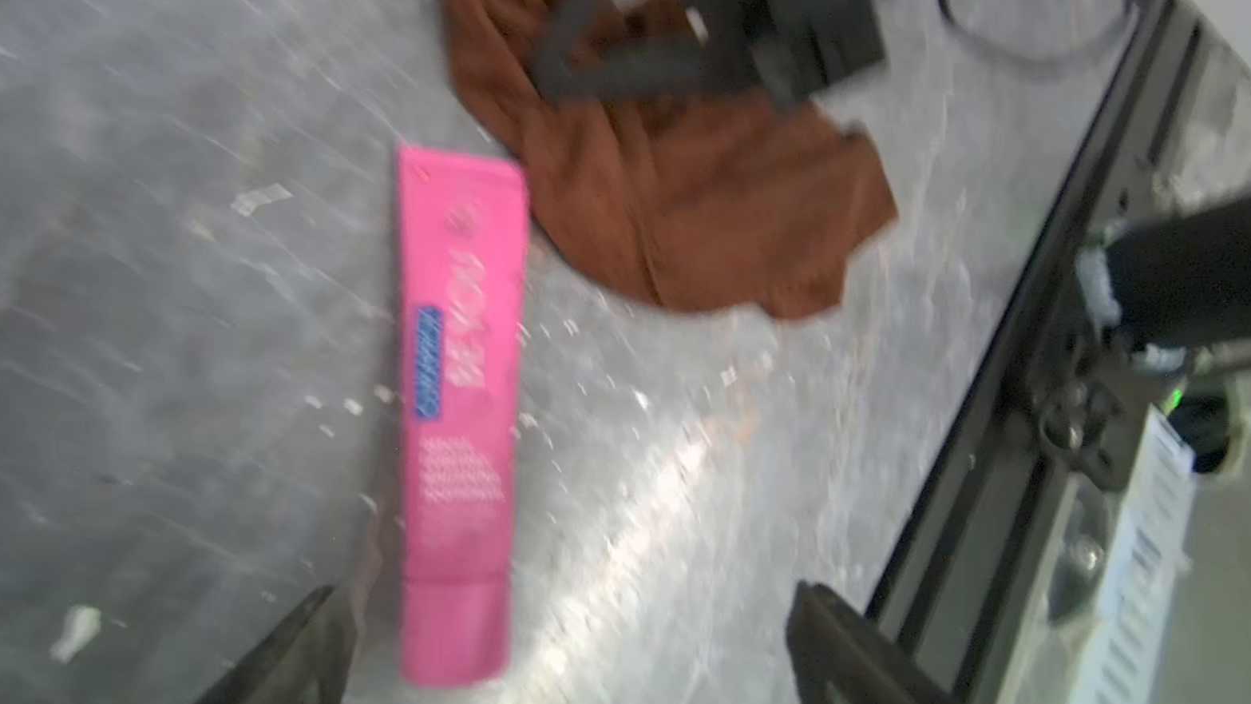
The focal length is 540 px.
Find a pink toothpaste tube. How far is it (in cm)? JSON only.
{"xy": [462, 194], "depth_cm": 17.9}
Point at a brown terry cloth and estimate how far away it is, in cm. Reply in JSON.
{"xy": [702, 201], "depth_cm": 20.9}
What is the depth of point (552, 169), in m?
0.194
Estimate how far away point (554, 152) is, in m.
0.195
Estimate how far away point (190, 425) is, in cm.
15.1
